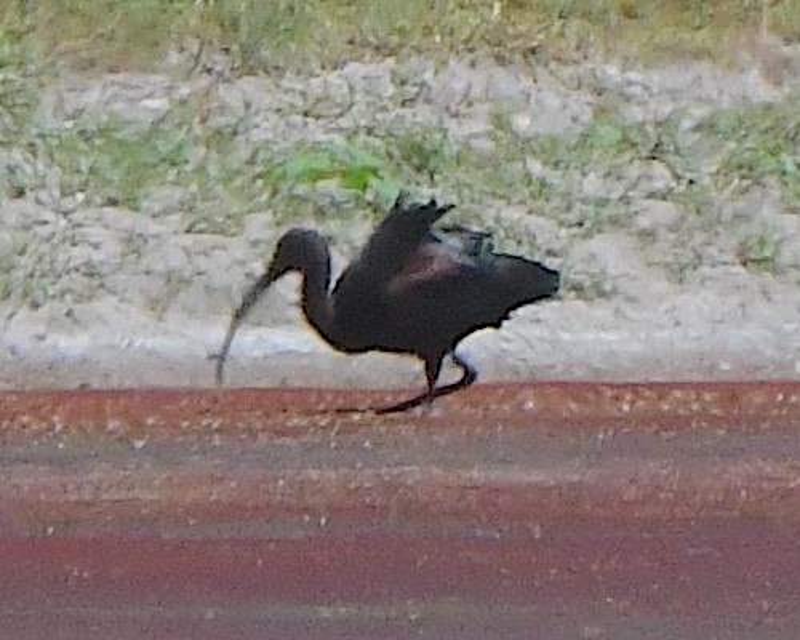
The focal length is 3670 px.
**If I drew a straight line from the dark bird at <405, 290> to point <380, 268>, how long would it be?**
0.06 m

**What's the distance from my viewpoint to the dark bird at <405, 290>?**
4.05 m

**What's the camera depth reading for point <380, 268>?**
4.10 m

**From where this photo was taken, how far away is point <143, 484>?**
3.99 m

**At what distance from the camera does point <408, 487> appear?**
3.98 m

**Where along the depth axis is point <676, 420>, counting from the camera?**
4.11 m

